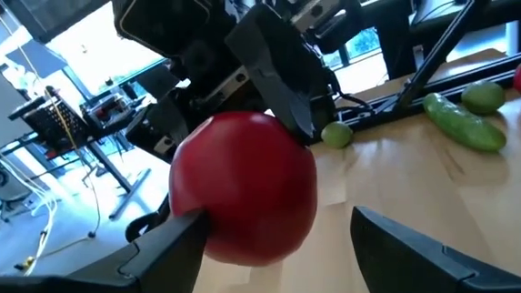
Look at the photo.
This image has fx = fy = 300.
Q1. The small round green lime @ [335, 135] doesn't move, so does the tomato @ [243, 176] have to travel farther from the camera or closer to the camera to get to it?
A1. Farther.

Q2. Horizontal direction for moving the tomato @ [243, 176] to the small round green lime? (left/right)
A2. Right.

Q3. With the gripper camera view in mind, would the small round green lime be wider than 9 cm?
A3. Nope.

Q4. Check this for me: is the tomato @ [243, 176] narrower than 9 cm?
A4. Yep.

